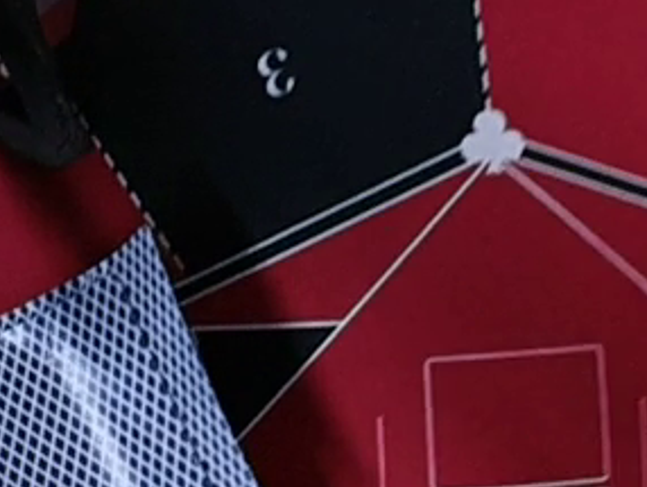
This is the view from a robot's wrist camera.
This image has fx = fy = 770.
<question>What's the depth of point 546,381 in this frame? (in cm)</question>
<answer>Point 546,381 sits about 18.9 centimeters away.</answer>
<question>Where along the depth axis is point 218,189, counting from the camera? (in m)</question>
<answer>Approximately 0.212 meters.</answer>
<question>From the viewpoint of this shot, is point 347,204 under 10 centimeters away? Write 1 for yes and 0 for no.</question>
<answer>0</answer>
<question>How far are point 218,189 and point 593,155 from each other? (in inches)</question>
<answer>~4.1 inches</answer>
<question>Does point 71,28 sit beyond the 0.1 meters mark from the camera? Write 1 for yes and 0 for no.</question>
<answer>1</answer>
